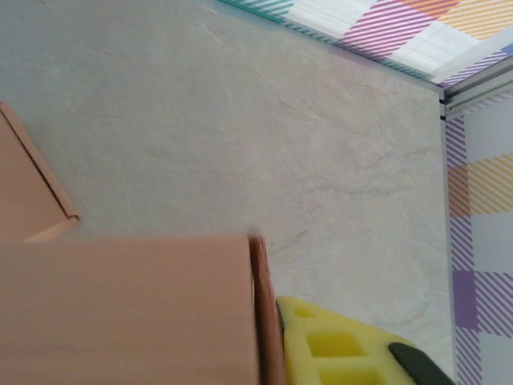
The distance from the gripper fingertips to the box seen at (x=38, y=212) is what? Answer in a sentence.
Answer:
The box seen at (x=38, y=212) is 21.0 centimetres away.
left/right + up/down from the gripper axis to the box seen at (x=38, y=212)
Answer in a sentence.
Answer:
Move 15.9 centimetres left and 4.1 centimetres down.
